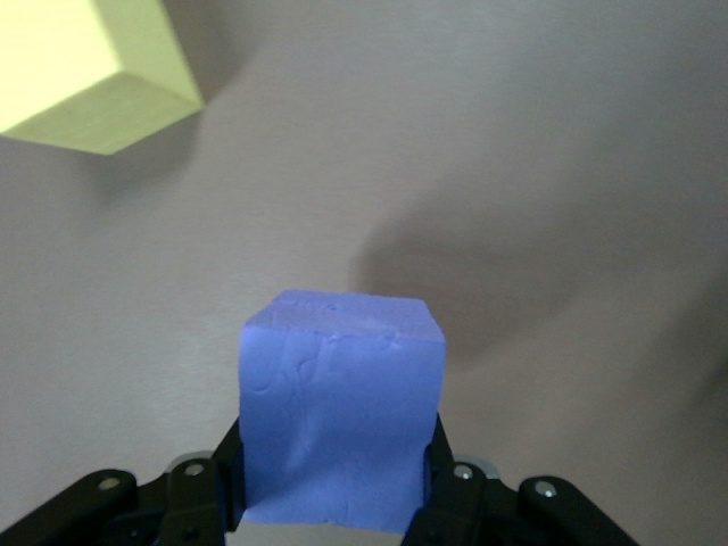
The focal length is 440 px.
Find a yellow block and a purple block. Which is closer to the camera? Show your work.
Yellow block: at (94, 71), depth ≈ 16.2 cm
Purple block: at (342, 370), depth ≈ 11.8 cm
Compare the depths: 11.8 < 16.2
Answer: purple block
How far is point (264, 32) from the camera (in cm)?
21.1
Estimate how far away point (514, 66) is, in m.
0.198
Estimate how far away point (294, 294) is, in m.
0.156
